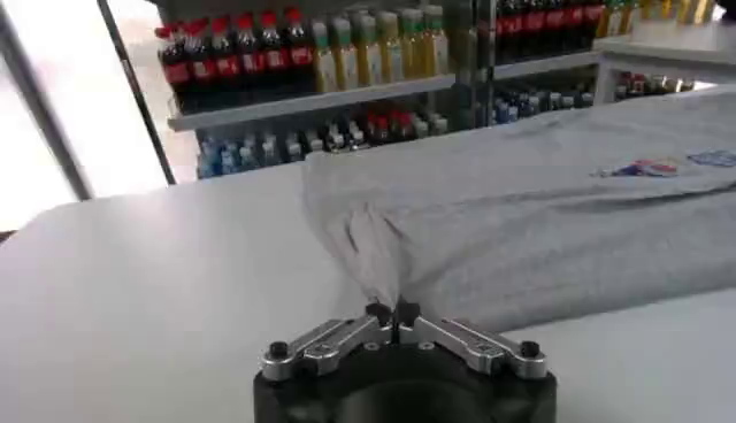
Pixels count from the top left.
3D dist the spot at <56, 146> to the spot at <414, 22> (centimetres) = 161.3
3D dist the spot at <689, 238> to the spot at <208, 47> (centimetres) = 116.9
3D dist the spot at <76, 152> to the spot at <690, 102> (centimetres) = 214.3
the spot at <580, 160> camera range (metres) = 0.390
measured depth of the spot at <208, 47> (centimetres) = 107.3
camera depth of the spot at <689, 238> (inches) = 10.2
